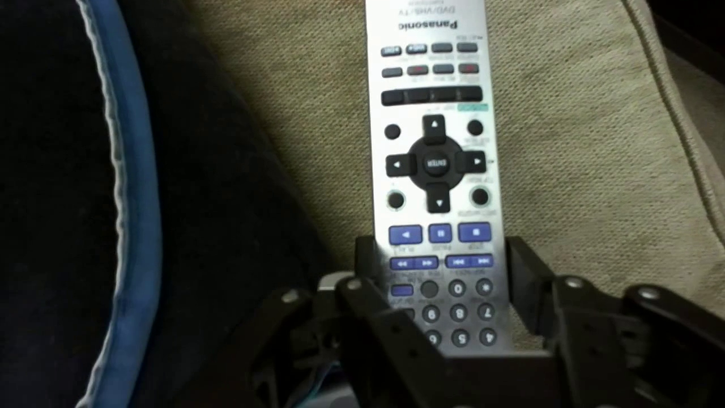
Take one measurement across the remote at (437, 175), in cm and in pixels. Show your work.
Actual size ≈ 5.1 cm
Edge pixels: (372, 181), (498, 171)
Size in the image = √((498 - 372)² + (181 - 171)²) = 126 px
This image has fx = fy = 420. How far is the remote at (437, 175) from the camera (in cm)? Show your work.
Distance = focal length × actual size / size in the image = 420 × 5.1 / 126 = 17.0 cm
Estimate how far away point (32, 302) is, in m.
0.131
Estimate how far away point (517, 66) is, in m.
0.287
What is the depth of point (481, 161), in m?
0.169
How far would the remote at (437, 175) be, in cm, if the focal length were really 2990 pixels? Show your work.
Distance = focal length × actual size / size in the image = 2990 × 5.1 / 126 = 121.0 cm
